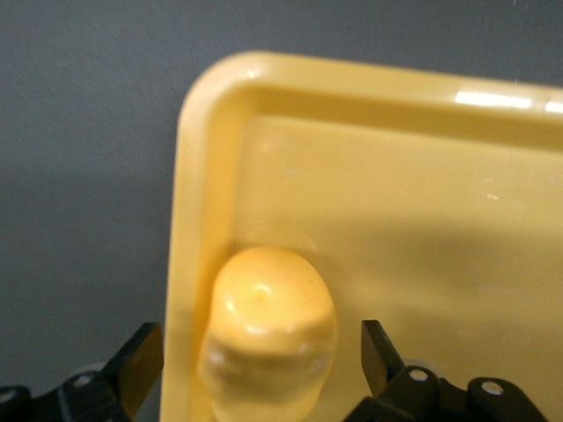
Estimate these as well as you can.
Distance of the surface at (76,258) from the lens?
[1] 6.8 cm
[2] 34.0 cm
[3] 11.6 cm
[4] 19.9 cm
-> 4
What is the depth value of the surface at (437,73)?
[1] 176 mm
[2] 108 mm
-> 1
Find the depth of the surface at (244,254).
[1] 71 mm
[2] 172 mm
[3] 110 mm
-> 2
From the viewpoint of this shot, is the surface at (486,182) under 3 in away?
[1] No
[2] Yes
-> 1
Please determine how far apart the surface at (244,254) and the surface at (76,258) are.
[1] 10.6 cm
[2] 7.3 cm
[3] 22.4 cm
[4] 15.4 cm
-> 1
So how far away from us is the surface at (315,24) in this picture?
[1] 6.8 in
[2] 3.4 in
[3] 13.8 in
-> 1
